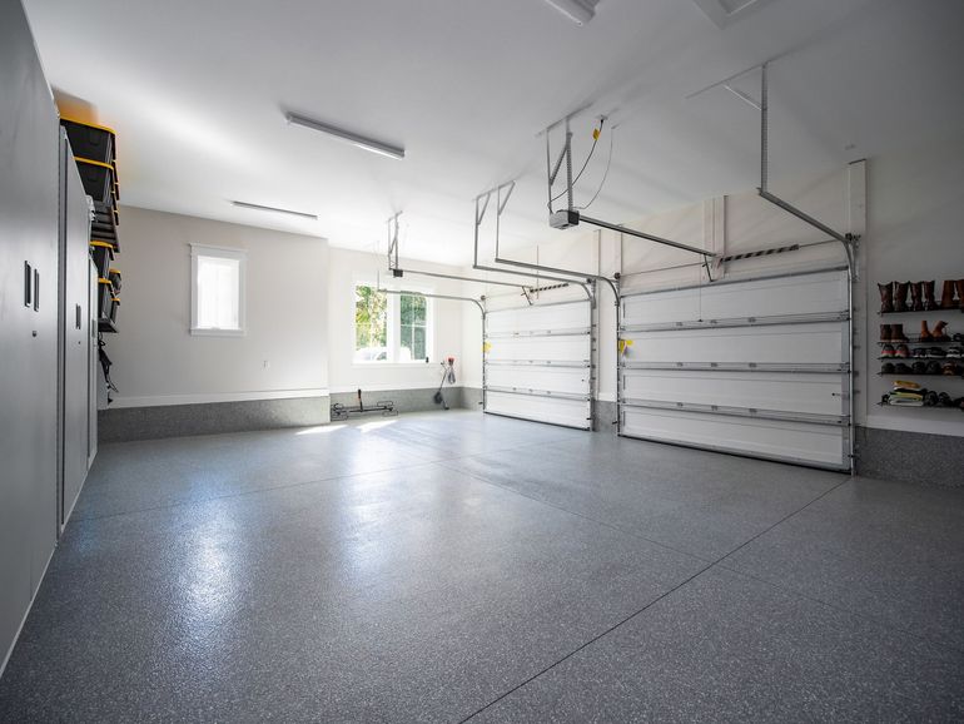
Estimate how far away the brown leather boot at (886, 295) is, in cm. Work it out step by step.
Edge pixels: (885, 283), (888, 312)
True size ~ 29.5 cm
Size in pixels = sqrt((888 - 885)**2 + (312 - 283)**2) = 29 px
Focal length ~ 440 px
Depth = focal length * true size / size in pixels = 440 * 29.5 / 29 = 447.6 cm
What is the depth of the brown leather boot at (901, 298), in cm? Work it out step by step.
Edge pixels: (901, 282), (901, 311)
True size ~ 28.7 cm
Size in pixels = 311 - 282 = 29 px
Depth = focal length * true size / size in pixels = 440 * 28.7 / 29 = 435.4 cm
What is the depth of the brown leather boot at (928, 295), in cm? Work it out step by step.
Edge pixels: (927, 280), (931, 310)
True size ~ 28.2 cm
Size in pixels = sqrt((931 - 927)**2 + (310 - 280)**2) = 30 px
Depth = focal length * true size / size in pixels = 440 * 28.2 / 30 = 413.6 cm
